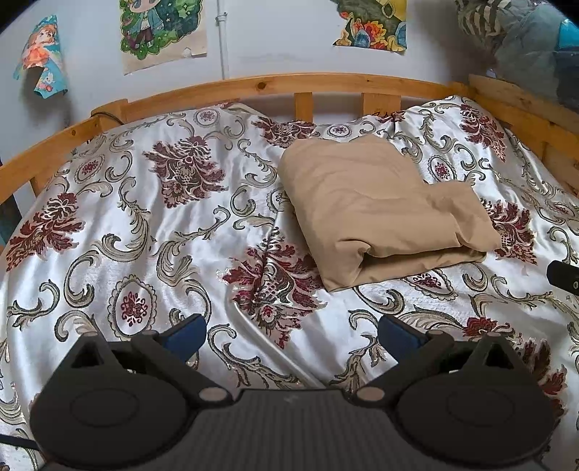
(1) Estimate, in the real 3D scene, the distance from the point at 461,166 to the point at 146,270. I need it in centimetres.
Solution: Roughly 60 centimetres.
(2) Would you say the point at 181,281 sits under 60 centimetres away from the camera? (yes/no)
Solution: Yes.
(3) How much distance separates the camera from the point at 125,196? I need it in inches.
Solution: Roughly 14 inches.
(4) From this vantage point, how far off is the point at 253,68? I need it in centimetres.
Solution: Roughly 61 centimetres.
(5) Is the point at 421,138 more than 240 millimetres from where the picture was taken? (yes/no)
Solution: Yes.
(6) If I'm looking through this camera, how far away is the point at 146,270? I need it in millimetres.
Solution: Roughly 299 millimetres.
